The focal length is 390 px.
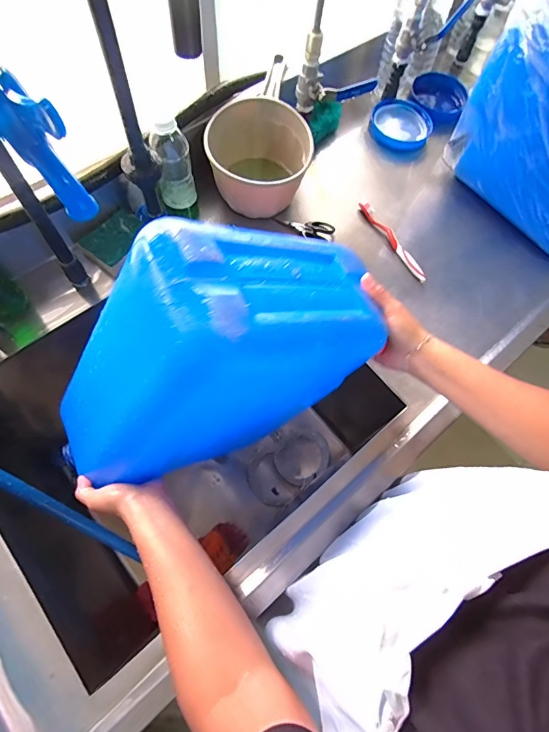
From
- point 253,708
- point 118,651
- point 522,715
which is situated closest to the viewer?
point 522,715

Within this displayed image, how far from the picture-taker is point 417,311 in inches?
25.72

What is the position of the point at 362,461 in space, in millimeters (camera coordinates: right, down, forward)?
(134, 145, 600)

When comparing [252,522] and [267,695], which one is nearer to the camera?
[267,695]

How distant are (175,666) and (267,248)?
0.41 metres

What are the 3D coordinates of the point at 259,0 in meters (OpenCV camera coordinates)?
(-0.025, -0.589, 0.633)

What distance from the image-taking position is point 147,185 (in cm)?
56.2

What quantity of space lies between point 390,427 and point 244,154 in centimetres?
54.3

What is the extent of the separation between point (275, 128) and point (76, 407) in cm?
54.9

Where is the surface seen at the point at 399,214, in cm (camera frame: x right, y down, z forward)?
(22.9, -27.7, 71.8)

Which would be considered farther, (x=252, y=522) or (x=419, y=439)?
(x=252, y=522)

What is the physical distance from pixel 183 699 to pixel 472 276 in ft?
2.29

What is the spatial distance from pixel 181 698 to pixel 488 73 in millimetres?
884

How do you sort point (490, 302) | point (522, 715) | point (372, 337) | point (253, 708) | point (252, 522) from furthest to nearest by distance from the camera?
point (252, 522), point (490, 302), point (372, 337), point (253, 708), point (522, 715)

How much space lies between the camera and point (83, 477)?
1.651ft

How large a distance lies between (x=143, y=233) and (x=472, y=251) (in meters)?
0.58

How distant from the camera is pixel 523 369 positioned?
1.70 metres

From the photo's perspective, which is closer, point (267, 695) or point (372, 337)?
point (267, 695)

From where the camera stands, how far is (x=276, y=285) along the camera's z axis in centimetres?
38.6

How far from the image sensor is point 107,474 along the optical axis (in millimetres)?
484

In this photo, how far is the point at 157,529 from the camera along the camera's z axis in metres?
0.43

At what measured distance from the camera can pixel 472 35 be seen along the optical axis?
0.84 metres

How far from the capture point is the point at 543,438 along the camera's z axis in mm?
417
